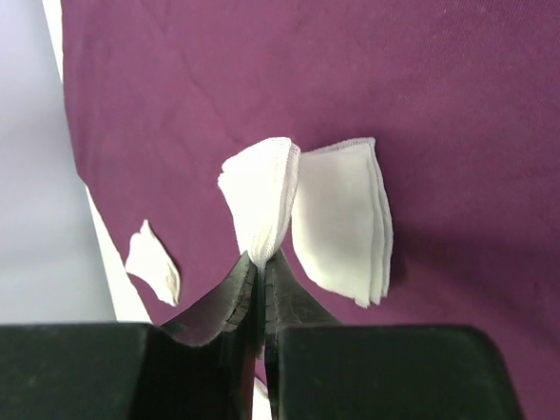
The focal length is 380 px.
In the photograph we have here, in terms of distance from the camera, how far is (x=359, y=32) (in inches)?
5.28

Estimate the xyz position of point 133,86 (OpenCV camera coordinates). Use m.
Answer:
(-0.117, -0.099, 0.297)

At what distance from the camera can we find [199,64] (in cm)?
21.8

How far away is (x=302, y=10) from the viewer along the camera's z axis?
150mm

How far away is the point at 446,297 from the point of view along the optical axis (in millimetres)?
137

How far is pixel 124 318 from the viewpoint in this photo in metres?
0.558

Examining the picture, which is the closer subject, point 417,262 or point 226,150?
point 417,262

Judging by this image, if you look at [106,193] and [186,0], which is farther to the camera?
[106,193]

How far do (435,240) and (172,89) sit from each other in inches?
7.68

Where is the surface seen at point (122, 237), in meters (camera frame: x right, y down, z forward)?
(-0.184, 0.032, 0.435)

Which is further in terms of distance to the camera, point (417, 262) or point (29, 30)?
point (29, 30)

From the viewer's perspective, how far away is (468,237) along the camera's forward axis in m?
0.125

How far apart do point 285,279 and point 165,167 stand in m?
0.212

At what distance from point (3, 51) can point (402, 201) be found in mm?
518

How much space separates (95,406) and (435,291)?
133 mm

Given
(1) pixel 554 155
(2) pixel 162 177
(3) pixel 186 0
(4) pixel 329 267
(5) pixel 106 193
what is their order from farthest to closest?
1. (5) pixel 106 193
2. (2) pixel 162 177
3. (3) pixel 186 0
4. (4) pixel 329 267
5. (1) pixel 554 155

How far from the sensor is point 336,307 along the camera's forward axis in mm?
185

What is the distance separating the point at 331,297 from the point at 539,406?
90 mm

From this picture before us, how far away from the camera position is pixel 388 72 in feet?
0.427

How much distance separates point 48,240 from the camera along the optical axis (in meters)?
0.547

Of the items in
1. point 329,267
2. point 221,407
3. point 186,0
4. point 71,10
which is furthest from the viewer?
point 71,10

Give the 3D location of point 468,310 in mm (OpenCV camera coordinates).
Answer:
(66, 35, 132)

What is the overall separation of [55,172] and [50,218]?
0.226 ft
